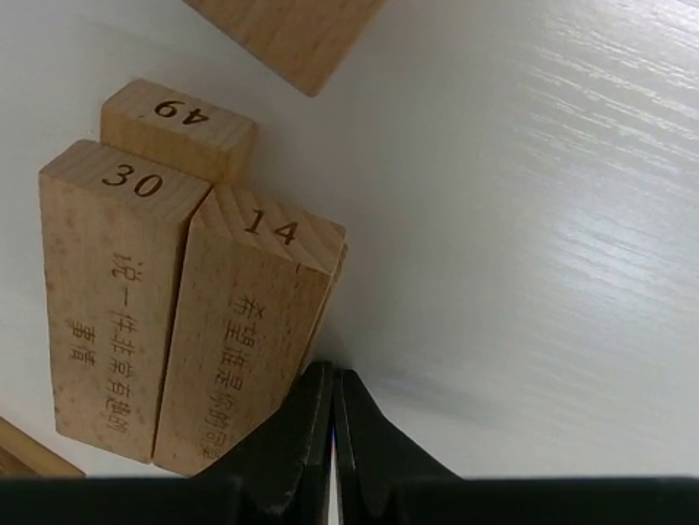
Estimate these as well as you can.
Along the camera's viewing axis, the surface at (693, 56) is 4 inches out.
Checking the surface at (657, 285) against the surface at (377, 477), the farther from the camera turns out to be the surface at (657, 285).
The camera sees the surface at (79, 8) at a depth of 4 inches.
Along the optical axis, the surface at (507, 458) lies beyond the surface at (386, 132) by 2 inches.
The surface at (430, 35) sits 4 inches from the camera.
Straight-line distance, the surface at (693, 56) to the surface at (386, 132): 2 inches.
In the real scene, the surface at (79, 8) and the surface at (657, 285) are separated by 5 inches, point to point.
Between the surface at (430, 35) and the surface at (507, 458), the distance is 4 inches.
